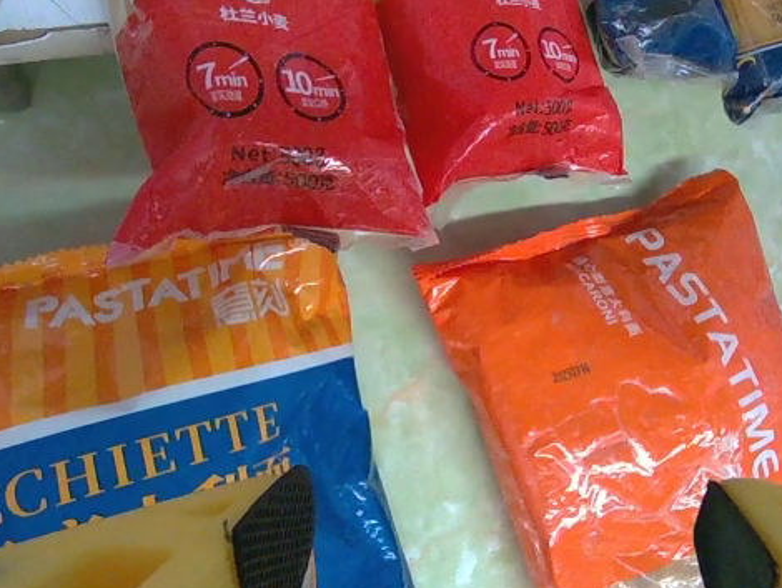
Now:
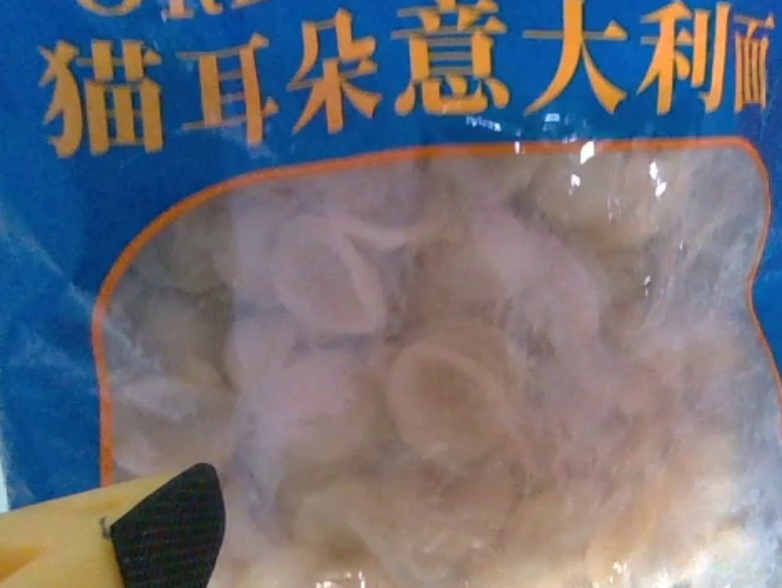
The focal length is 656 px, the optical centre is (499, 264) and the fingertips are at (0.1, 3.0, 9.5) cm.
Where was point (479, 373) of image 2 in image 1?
out of view
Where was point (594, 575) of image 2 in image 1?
out of view
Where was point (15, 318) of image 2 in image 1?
out of view
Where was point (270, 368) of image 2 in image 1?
out of view
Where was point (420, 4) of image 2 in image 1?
[55, 530]
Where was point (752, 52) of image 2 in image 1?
[276, 471]
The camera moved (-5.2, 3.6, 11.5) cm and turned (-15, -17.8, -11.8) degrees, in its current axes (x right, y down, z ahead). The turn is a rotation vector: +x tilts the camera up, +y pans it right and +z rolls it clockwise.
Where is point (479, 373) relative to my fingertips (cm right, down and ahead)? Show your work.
In image 1: out of view, so can't triangulate
Estimated depth ≈ 10.8 cm
Right of the camera = (x - centre x) * depth / focal length = (479 - 499) * 10.8 / 656 = -0.3 cm
Down from the camera = (y - centre y) * depth / focal length = (373 - 264) * 10.8 / 656 = 1.8 cm
From the fingertips = (right, down, depth) - fingertips = (-0.3, 1.8, 10.8) - (0.1, 3.0, 9.5) = (-0.4, -1.2, 1.3) cm
Would the fingertips close on that exact spot? no
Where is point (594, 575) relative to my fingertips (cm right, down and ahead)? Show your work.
In image 1: out of view, so can't triangulate
Estimated depth ≈ 11.3 cm
Right of the camera = (x - centre x) * depth / focal length = (594 - 499) * 11.3 / 656 = 1.6 cm
Down from the camera = (y - centre y) * depth / focal length = (575 - 264) * 11.3 / 656 = 5.4 cm
From the fingertips = (right, down, depth) - fingertips = (1.6, 5.4, 11.3) - (0.1, 3.0, 9.5) = (1.5, 2.4, 1.8) cm
Would the fingertips close on that exact spot? no
